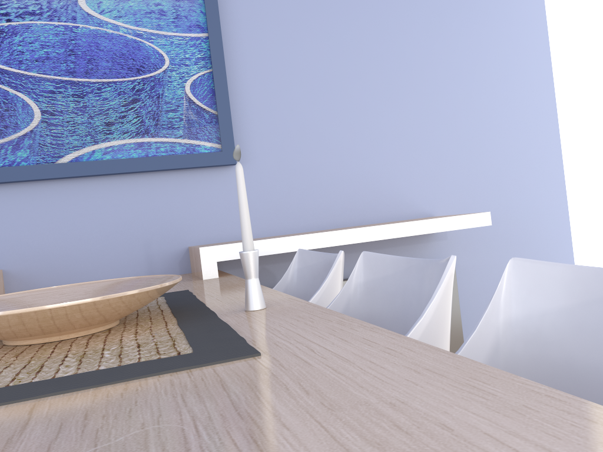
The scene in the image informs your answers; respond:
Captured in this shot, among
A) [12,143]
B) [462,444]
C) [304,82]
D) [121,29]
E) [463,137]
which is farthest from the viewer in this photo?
[463,137]

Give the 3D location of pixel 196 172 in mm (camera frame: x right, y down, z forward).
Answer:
(-487, -247, 2418)

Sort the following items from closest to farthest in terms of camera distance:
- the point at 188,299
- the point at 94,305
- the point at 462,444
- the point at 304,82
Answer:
the point at 462,444
the point at 94,305
the point at 188,299
the point at 304,82

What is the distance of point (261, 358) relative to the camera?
0.68m

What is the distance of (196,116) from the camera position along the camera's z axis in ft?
7.74

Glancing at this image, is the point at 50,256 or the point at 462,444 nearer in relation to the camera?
the point at 462,444

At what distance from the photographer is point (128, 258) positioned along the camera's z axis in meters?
2.32

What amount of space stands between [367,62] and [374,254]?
161 centimetres

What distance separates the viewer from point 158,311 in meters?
1.23

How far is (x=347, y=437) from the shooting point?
40 centimetres

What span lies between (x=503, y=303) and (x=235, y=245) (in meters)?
1.30

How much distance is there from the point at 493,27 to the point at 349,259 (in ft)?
5.11

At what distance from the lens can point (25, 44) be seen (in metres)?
2.16

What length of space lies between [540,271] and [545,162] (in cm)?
247

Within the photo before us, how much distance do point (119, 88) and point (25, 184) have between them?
1.87 ft

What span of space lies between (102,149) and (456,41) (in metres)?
1.93

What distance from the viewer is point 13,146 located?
7.01 ft

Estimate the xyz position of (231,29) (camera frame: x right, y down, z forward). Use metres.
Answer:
(-0.33, -0.94, 2.49)

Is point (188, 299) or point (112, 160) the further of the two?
point (112, 160)

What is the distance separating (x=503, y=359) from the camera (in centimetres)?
82

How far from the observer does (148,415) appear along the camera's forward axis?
51cm

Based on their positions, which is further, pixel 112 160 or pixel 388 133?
pixel 388 133

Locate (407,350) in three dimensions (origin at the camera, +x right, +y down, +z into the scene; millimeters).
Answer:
(128, 151, 632)
